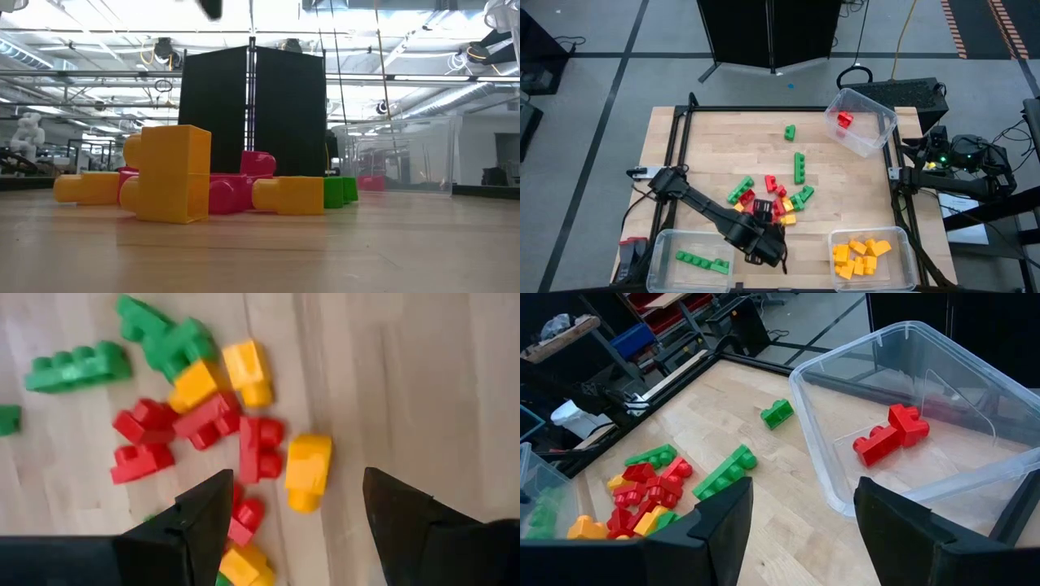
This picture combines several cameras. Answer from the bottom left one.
Query: In three-dimensional space, how far apart are the yellow block located at x=309, y=468 and the point at x=160, y=433 (millimeters)?
Result: 154
Query: Give me the depth of the yellow block located at x=309, y=468. Use millimeters.
Result: 204
Query: depth of the point at x=421, y=565
Use millimeters.
Result: 65
Query: What distance separates the point at x=132, y=509 from the point at x=412, y=483 (millimeters)?
Result: 319
Query: Estimate the distance between the camera and the point at x=160, y=433. Use millimeters.
Result: 265
Query: Seen from the camera, which is farther off, the point at x=412, y=483 or the point at x=132, y=509?
Result: point at x=132, y=509
